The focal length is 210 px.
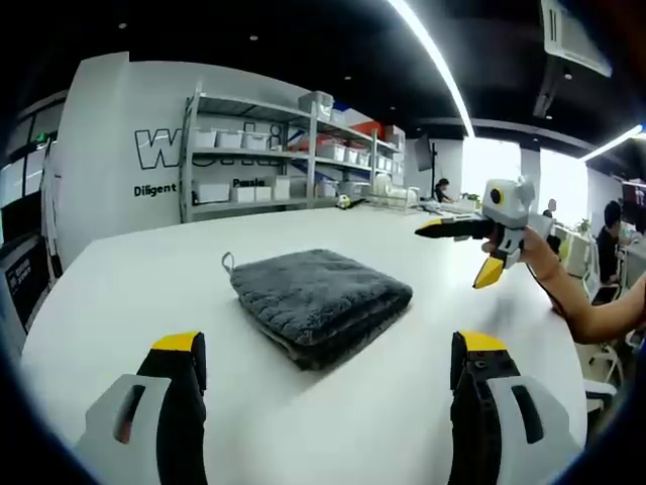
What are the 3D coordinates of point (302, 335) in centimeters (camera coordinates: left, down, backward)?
(1.9, 7.2, -15.4)

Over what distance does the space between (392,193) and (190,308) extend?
1314 millimetres

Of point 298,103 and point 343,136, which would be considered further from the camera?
point 343,136

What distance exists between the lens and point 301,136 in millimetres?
3068

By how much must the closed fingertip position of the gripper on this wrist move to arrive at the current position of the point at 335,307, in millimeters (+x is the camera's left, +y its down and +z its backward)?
(-10, 6, -55)

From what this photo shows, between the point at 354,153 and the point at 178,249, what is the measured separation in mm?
3269

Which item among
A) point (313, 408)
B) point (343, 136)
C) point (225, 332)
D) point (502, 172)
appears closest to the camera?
point (313, 408)

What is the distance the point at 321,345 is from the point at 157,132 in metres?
2.681

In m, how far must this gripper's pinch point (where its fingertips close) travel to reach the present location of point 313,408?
0.076

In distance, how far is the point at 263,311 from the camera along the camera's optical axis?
0.193 meters

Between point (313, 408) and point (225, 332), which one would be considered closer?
point (313, 408)

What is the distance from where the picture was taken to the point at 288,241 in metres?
0.574

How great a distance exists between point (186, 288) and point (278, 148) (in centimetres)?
253.0

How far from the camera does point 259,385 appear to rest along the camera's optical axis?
144 mm

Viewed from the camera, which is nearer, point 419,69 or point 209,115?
point 209,115

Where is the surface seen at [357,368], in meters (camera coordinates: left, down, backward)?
(-0.028, 0.116, -0.172)

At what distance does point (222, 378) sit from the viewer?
0.469ft

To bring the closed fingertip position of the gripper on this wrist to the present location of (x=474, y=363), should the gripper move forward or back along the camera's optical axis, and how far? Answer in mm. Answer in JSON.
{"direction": "back", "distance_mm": 57}

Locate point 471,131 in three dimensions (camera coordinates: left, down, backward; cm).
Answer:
(-353.9, -269.9, -382.4)

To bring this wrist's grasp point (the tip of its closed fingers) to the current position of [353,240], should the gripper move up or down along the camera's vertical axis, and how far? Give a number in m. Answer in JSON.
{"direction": "up", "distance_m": 0.055}

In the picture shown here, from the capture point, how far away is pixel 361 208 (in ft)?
4.871

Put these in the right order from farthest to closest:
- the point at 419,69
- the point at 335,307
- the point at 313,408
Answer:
1. the point at 419,69
2. the point at 335,307
3. the point at 313,408

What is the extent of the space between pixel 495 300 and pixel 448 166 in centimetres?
609.1

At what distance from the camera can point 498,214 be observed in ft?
0.783

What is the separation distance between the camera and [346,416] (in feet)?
0.393

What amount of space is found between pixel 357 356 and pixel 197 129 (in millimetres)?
2283

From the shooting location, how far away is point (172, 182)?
1.879 meters
